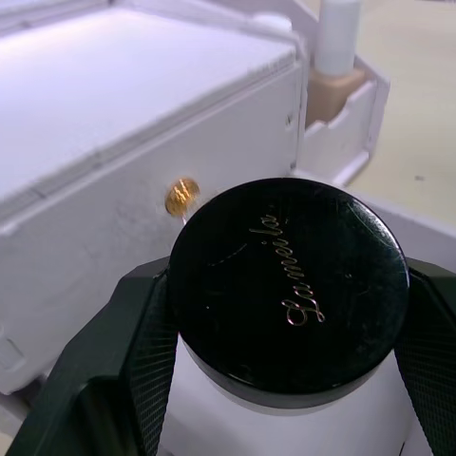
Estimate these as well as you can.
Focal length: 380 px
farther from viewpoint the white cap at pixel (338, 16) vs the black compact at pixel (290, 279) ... The white cap
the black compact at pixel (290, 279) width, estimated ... 47 millimetres
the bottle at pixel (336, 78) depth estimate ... 231 millimetres
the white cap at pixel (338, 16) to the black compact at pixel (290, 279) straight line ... 192 millimetres
